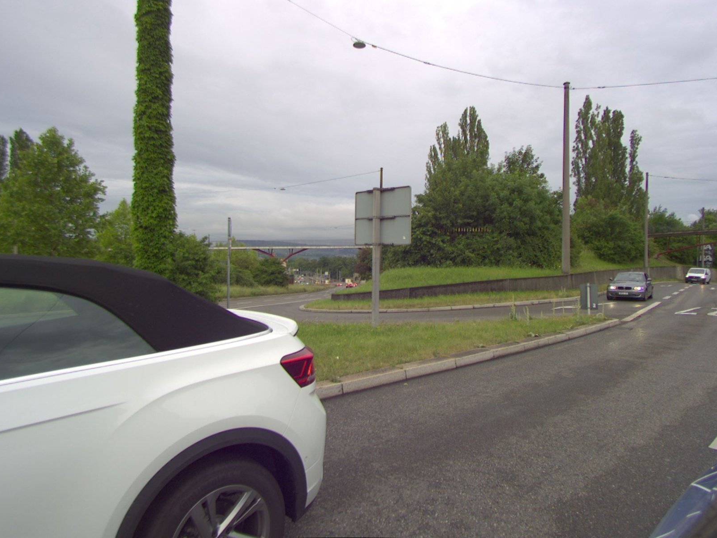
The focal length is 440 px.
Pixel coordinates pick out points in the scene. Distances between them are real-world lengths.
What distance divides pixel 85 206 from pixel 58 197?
177cm

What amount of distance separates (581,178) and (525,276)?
49.2 meters

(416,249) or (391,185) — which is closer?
(391,185)

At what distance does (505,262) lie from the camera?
3045cm

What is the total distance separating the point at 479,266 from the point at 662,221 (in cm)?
6164

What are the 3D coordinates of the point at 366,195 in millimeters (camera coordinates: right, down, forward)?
(238, -2034, 12790)

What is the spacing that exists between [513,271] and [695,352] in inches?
688

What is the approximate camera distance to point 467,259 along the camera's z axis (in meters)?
30.9

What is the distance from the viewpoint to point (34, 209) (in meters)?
25.3

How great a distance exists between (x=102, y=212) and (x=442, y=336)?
28.0m

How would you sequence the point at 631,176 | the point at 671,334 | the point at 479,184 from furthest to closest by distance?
the point at 631,176 > the point at 479,184 > the point at 671,334

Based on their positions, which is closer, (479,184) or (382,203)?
(382,203)

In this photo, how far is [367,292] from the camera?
25510mm

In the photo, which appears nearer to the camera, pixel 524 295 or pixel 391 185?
pixel 391 185

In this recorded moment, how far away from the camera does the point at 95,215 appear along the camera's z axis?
29.3m

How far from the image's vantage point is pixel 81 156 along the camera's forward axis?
28.1 metres

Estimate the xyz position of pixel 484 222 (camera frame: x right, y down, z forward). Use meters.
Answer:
(9.41, -3.32, 33.31)

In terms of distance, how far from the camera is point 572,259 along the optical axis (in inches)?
1274

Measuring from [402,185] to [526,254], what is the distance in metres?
21.5

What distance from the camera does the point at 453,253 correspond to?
30.8 meters

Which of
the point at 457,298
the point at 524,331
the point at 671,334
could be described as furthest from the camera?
the point at 457,298

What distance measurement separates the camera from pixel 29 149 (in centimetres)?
2771

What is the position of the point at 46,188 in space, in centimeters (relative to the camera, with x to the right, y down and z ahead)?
(-1948, -484, 2733)
